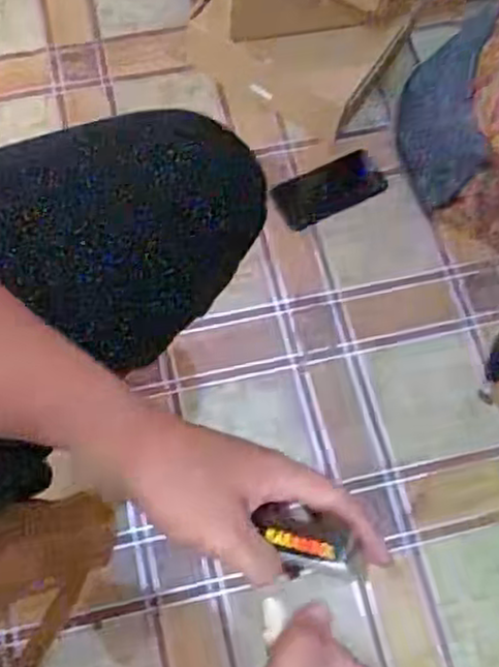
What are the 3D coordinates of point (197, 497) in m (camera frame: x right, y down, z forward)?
(-0.027, 0.083, 0.396)

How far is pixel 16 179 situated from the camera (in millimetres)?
472

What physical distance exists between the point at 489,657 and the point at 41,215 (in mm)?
744

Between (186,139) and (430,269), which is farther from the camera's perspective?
(430,269)

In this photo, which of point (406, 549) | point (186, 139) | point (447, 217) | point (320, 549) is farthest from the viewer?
point (447, 217)

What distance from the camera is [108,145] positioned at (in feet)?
1.59

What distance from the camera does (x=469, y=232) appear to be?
3.411 ft

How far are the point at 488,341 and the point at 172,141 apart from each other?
648 mm

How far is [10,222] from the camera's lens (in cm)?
48.1

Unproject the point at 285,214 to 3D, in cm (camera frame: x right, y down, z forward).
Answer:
(5.2, -17.2, 107.9)

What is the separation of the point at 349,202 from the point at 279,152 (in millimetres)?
123

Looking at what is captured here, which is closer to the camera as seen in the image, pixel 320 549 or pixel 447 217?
pixel 320 549

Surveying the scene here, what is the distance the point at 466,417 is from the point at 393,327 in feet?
0.47

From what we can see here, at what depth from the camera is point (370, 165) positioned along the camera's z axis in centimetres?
107.6

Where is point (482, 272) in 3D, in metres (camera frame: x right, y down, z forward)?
(0.311, -0.084, 1.032)

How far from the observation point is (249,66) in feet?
3.52

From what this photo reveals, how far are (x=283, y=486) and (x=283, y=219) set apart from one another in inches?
27.52

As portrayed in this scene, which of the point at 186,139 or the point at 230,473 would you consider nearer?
the point at 230,473

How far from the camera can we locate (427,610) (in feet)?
3.08

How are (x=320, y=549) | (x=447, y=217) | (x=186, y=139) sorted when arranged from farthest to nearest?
(x=447, y=217), (x=186, y=139), (x=320, y=549)

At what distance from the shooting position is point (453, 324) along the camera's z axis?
1025 millimetres

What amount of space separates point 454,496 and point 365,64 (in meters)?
0.59

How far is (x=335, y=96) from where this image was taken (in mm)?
1072
